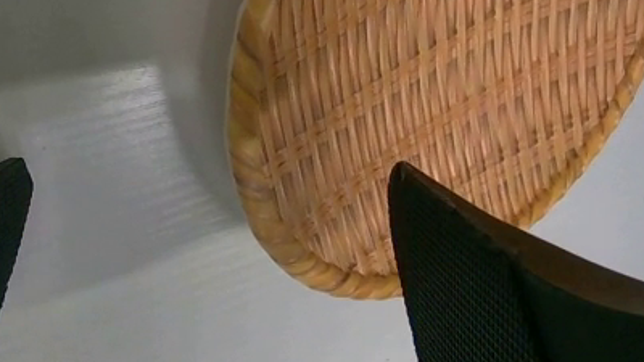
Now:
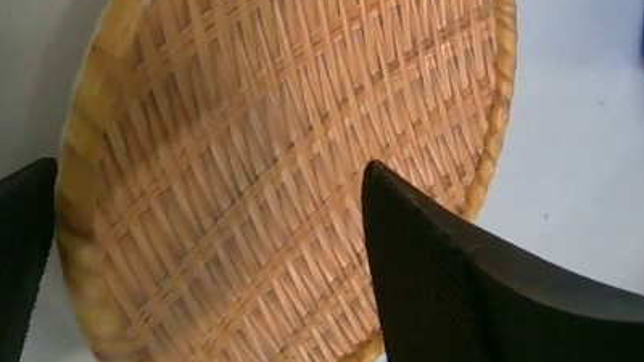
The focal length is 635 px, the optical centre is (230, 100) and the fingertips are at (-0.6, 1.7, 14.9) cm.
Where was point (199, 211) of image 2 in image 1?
[342, 79]
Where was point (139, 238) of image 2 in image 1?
[291, 85]
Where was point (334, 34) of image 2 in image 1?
out of view
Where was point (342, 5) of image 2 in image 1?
out of view
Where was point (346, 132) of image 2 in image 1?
[486, 46]
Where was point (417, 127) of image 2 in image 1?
[553, 59]
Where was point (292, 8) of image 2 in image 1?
out of view
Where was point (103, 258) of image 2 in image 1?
[260, 89]
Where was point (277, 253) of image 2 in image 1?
[399, 143]
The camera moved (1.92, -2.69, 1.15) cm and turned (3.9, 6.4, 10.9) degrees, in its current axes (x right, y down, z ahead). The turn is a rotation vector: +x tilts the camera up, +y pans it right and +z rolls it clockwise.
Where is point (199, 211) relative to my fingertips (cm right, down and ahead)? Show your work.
Same point in image 1: (342, 79)
Lens distortion: small
Without the rotation = (342, 79) rotated by (-3.9, -6.4, -10.9) degrees = (268, 108)
Shift in y = 108 − 211 = -103 px
Pixels from centre = 108 − 100 = 8 px
Depth = (focal length × move down − pixels from centre × move ahead) ÷ shift = (635 × (-2.69) − 8 × 1.15) ÷ (-103) = (-1708.15 − 9.2) ÷ (-103) = -1717.35 ÷ (-103) = 16.7 cm
Right of the camera = (x − centre x) × depth ÷ focal length = (199 − 230) × 16.7 ÷ 635 = -0.8 cm
Down from the camera = (y − centre y) × depth ÷ focal length = (211 − 100) × 16.7 ÷ 635 = 2.9 cm
From the fingertips = (right, down, depth) − fingertips = (-0.8, 2.9, 16.7) − (-0.6, 1.7, 14.9) = (-0.2, 1.2, 1.8) cm
Between the fingers? no
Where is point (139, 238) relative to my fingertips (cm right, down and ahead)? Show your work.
Same point in image 1: (291, 85)
Lens distortion: small
Without the rotation = (291, 85) rotated by (-3.9, -6.4, -10.9) degrees = (220, 123)
Shift in y = 123 − 238 = -115 px
Pixels from centre = 123 − 100 = 23 px
Depth = (focal length × move down − pixels from centre × move ahead) ÷ shift = (635 × (-2.69) − 23 × 1.15) ÷ (-115) = (-1708.15 − 26.45) ÷ (-115) = -1734.6 ÷ (-115) = 15.1 cm
Right of the camera = (x − centre x) × depth ÷ focal length = (139 − 230) × 15.1 ÷ 635 = -2.2 cm
Down from the camera = (y − centre y) × depth ÷ focal length = (238 − 100) × 15.1 ÷ 635 = 3.3 cm
From the fingertips = (right, down, depth) − fingertips = (-2.2, 3.3, 15.1) − (-0.6, 1.7, 14.9) = (-1.6, 1.6, 0.2) cm
Between the fingers? maybe
